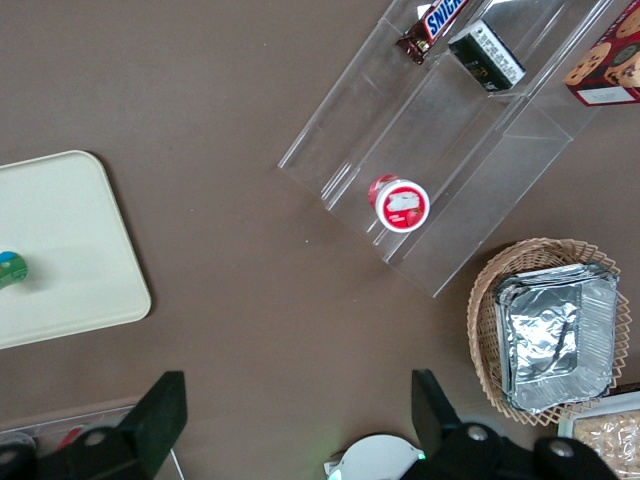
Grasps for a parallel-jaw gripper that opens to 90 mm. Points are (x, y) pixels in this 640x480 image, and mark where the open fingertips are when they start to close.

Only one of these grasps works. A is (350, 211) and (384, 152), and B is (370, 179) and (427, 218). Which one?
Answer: B

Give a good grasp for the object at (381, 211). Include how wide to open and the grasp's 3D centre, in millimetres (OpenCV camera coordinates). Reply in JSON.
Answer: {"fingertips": [[376, 228], [418, 175]], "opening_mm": 75, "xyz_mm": [81, -42, 431]}

